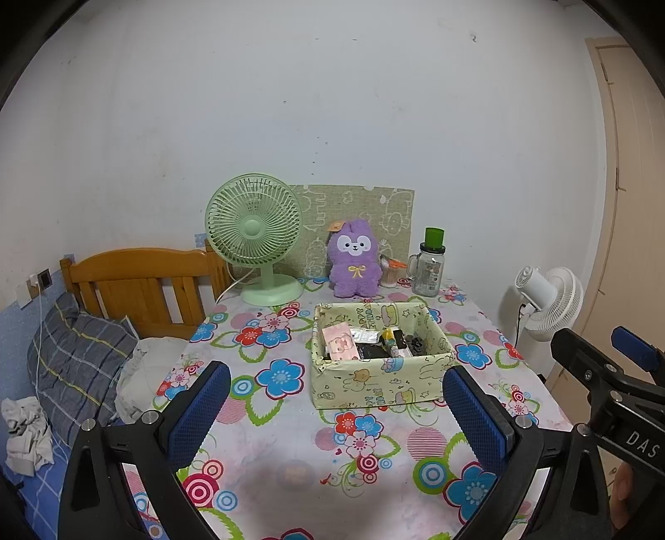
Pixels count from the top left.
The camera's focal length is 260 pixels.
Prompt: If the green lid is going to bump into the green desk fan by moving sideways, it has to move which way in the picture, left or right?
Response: left

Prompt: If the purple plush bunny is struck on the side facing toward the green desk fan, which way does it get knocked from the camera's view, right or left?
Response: right

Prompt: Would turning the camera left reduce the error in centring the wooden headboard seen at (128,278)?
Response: yes

